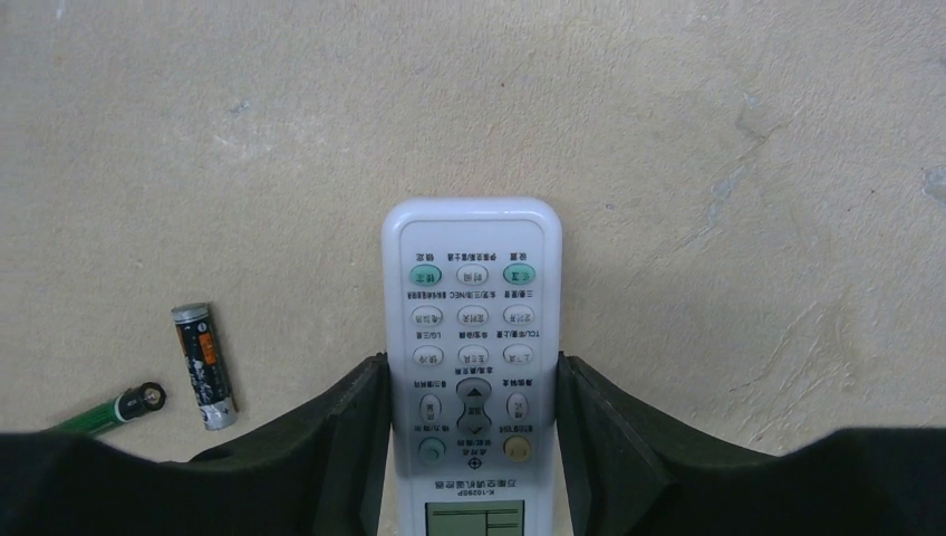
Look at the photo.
Which side edge of the image is the green battery near [143, 399] not nearer to than the remote control near [471, 248], right or left? right
Printing this photo line by line beginning at the top, would the remote control near [471, 248] start printing earlier than the green battery near [143, 399]? yes
Stitching this image onto the left end of a panorama, would the dark battery near [192, 317] sit nearer the stitch line than the far edge? no
To move the view from the remote control near [471, 248] over to the dark battery near [192, 317], should the frame pan right or left? left
